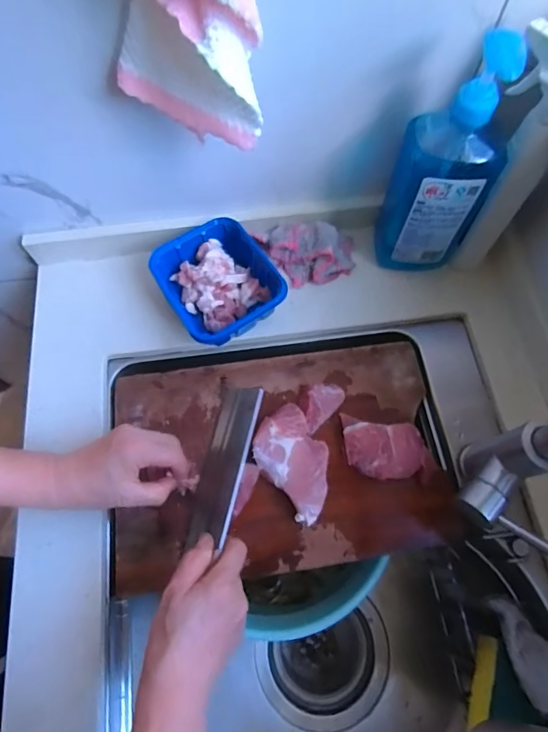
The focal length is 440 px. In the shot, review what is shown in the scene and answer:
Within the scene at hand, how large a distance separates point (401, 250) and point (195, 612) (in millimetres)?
439

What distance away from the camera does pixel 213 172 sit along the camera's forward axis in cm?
51.9

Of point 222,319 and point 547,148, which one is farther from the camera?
point 222,319

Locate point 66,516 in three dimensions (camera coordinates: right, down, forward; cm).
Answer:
(-21.7, 15.7, 45.8)

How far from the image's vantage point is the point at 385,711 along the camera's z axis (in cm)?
58.0

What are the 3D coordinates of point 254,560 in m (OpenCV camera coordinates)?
(-0.020, 0.204, 0.458)

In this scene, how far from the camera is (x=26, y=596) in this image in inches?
17.19

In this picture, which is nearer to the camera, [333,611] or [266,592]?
[333,611]

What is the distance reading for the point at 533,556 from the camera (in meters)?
0.449

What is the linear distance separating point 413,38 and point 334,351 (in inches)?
12.65

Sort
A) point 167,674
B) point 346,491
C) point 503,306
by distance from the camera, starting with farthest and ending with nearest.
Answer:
point 503,306
point 346,491
point 167,674

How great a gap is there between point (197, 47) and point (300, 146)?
212 millimetres

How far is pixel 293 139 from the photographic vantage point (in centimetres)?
49.0

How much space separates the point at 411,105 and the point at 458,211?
0.391ft

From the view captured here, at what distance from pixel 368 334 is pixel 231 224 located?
0.721 feet

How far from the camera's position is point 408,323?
560 millimetres

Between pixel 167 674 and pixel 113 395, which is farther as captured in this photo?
pixel 113 395

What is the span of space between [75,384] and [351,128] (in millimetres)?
429

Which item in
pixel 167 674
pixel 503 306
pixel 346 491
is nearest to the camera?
pixel 167 674

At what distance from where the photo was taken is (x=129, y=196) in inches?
20.72

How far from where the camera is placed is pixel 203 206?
551 mm

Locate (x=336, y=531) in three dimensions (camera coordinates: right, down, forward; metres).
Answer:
(0.068, 0.179, 0.473)

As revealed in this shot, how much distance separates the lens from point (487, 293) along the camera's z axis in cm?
54.9
